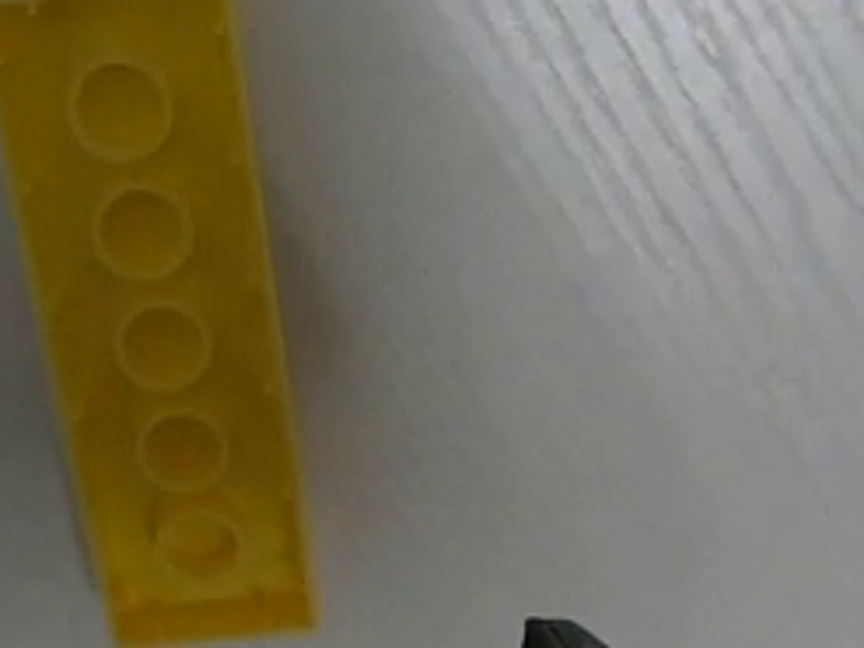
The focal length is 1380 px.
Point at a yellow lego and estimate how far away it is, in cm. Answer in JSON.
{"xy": [124, 120], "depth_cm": 17.1}
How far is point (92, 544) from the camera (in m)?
0.202
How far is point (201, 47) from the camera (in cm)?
16.7
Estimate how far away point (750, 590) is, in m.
0.218
